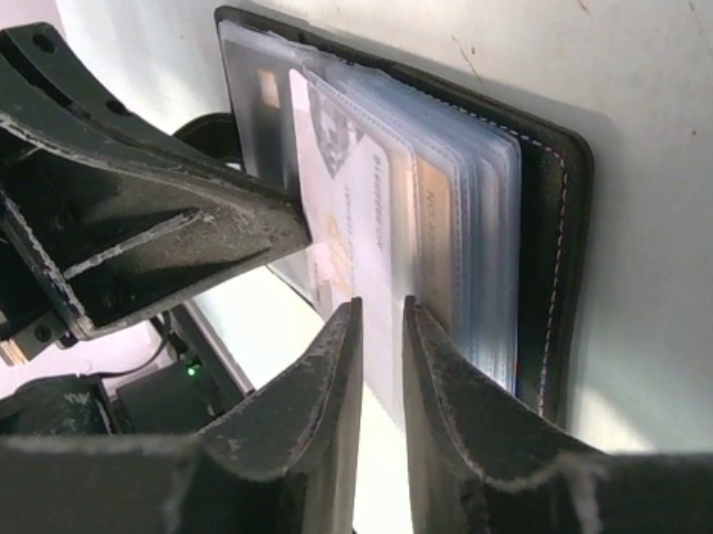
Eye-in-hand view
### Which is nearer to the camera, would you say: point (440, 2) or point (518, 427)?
point (518, 427)

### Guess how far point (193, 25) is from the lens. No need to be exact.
about 0.26 meters

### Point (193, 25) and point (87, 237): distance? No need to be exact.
about 0.10 meters

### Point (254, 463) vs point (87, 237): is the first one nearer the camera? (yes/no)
yes

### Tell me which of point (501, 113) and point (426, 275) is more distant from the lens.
point (426, 275)

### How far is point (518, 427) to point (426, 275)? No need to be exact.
about 0.07 meters

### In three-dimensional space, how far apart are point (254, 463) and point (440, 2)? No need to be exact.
about 0.10 meters

